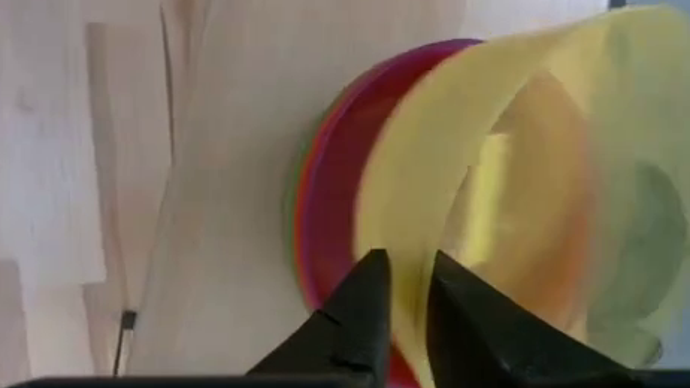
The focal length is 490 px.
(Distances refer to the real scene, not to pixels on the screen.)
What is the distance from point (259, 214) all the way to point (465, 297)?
0.124 metres

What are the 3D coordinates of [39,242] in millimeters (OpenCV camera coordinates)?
(-180, 29, 293)

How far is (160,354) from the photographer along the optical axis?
18.1cm

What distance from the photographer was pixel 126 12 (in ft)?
0.997

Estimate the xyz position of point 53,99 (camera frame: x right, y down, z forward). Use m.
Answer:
(-0.171, -0.056, 0.292)

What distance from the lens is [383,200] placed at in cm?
10.9

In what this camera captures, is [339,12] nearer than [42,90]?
Yes

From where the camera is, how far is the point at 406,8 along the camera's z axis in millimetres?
211

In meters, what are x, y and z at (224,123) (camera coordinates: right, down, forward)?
(-0.045, -0.027, 0.186)

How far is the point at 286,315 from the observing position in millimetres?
198

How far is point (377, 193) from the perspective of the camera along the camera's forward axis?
0.363 feet

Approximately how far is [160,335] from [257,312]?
0.118 ft

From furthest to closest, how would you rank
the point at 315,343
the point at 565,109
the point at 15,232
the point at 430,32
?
the point at 15,232 > the point at 430,32 > the point at 565,109 > the point at 315,343

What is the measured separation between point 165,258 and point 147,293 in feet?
0.045

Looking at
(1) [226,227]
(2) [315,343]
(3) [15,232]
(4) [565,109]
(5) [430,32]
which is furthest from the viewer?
(3) [15,232]

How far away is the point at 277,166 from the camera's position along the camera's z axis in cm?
19.3

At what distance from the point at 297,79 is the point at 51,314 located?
22.1 cm

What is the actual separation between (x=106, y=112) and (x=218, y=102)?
155mm

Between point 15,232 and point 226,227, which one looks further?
point 15,232

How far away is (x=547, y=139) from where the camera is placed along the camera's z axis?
0.141m

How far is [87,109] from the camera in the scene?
0.981 ft

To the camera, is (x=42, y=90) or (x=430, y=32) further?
(x=42, y=90)

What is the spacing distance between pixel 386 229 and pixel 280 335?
0.357 feet
